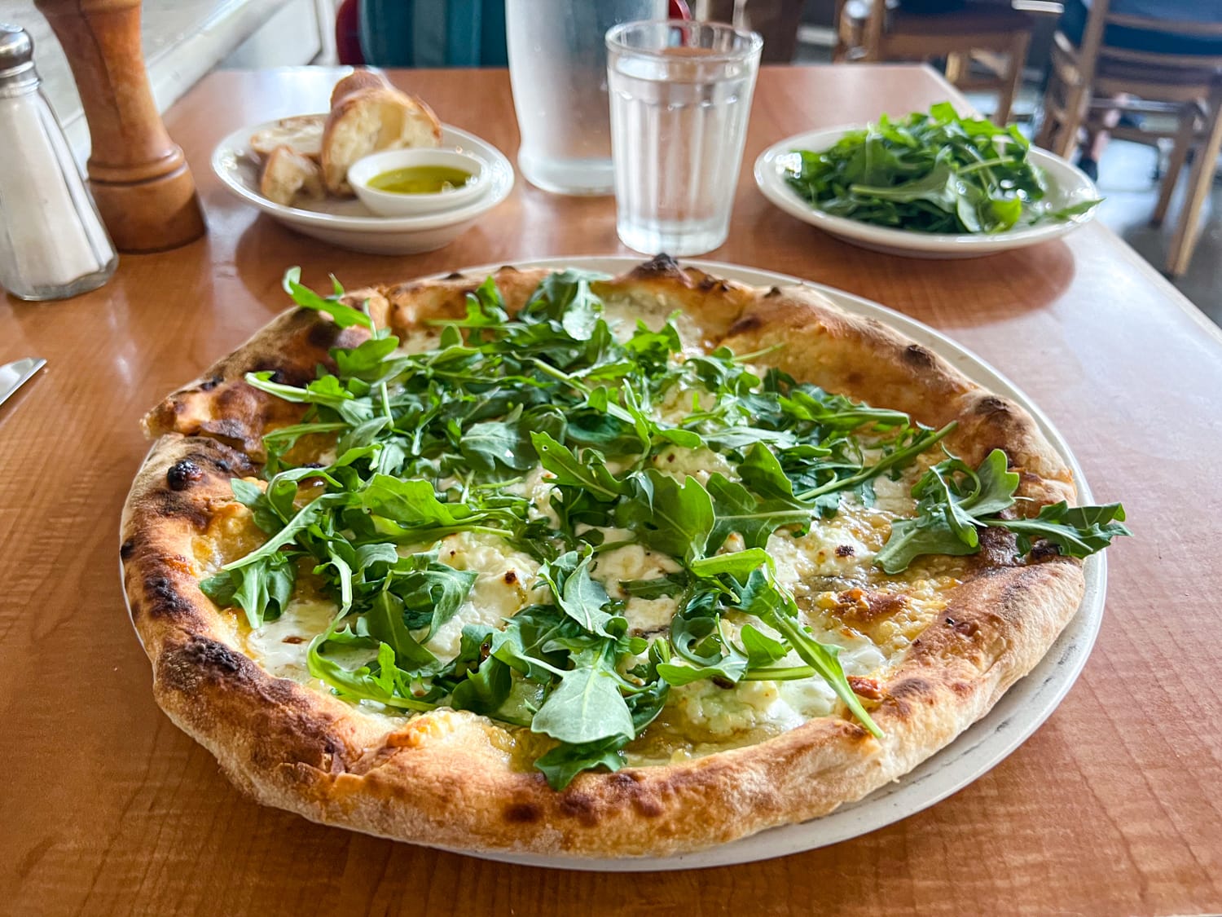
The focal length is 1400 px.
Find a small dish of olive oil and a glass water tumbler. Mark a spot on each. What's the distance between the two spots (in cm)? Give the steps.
Small dish of olive oil: pixel (417, 181), depth ≈ 73.8 cm
Glass water tumbler: pixel (677, 131), depth ≈ 68.2 cm
Difference across the image ≈ 13.5 cm
Depth difference = 73.8 − 68.2 = 5.6 cm
Total distance = √(difference across the image² + depth difference²) = √(13.5² + 5.6²) = 14.6 cm
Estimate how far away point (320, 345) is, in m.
0.582
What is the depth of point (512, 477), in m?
0.521
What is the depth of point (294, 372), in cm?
57.4
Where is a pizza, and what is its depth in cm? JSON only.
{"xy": [591, 557], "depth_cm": 48.0}
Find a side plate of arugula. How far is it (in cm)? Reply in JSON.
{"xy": [926, 186], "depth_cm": 70.6}
